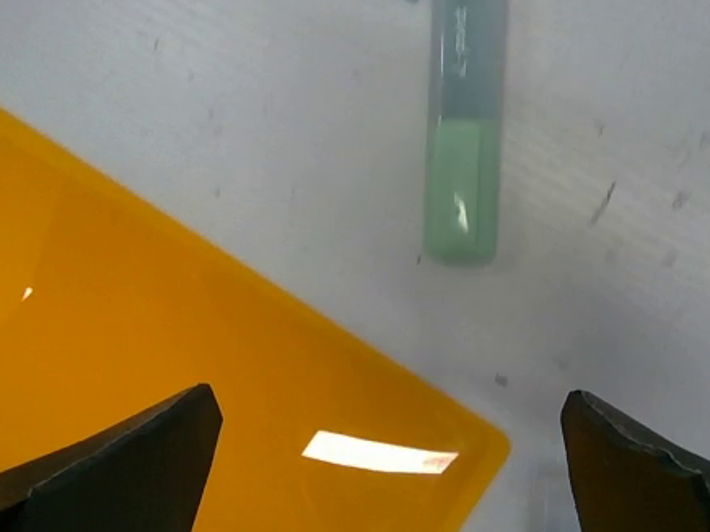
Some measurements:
[request] Quick one, camera's view: which side of the orange folder is farther from the gripper, right or left?
A. right
B. left
[reply] B
[request] If the gripper slid straight sideways into the orange folder, which side of the orange folder, as the camera sees it, would not take the hit, right or left?
A. left
B. right
[reply] A
